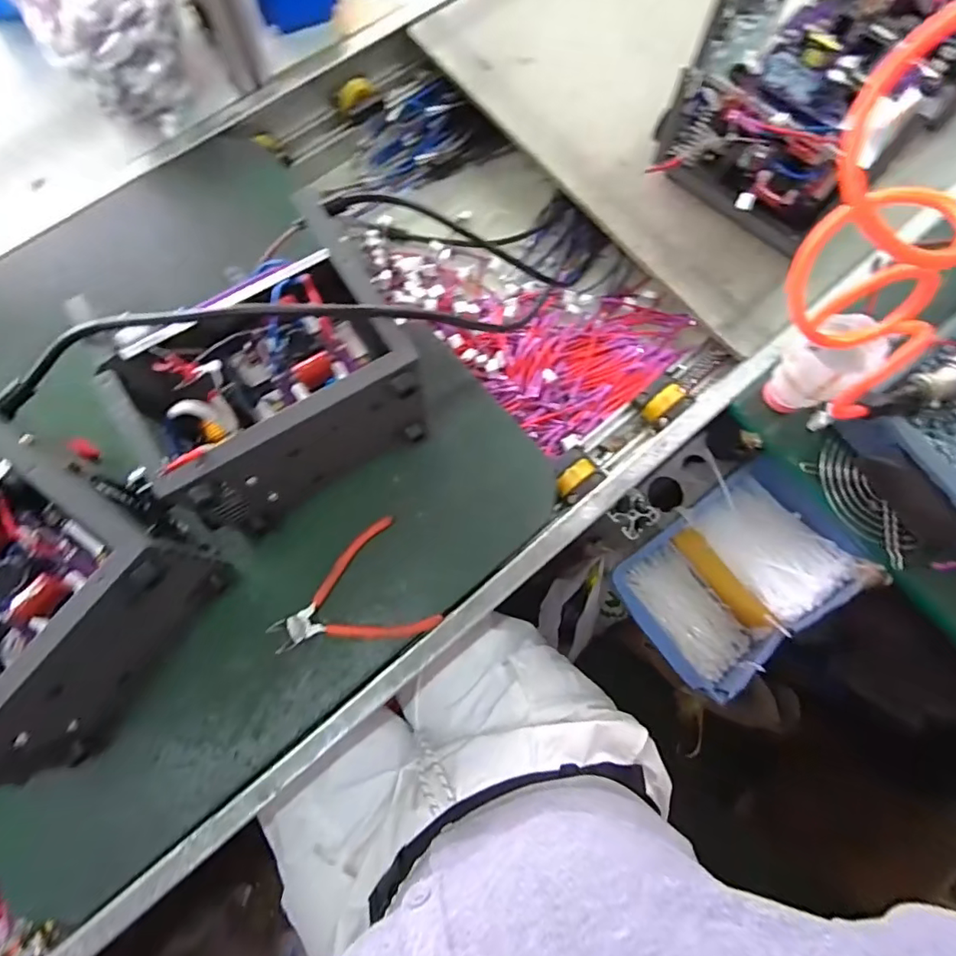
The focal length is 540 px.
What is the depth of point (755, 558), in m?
0.543
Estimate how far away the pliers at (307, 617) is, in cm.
49.8
